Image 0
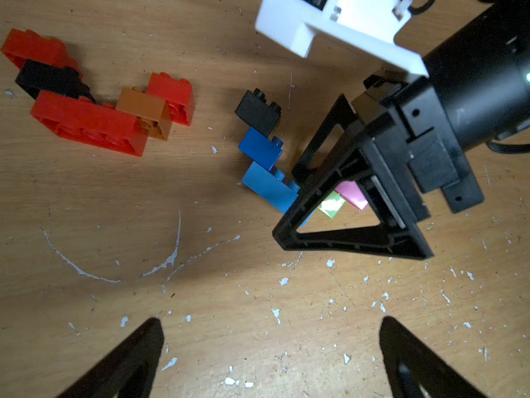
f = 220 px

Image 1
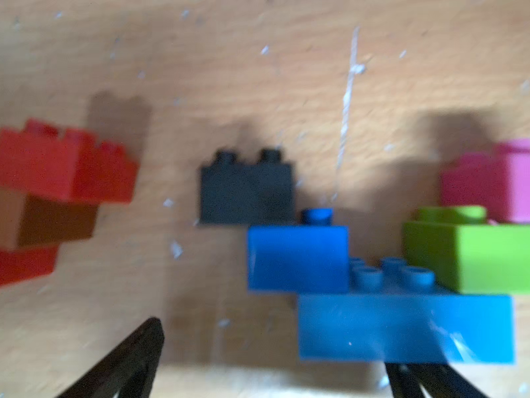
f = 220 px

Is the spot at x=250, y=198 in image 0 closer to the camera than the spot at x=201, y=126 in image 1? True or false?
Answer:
False
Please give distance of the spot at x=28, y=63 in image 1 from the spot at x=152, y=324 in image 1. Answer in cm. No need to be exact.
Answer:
13
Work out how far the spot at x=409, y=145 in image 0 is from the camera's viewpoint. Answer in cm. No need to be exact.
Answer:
10
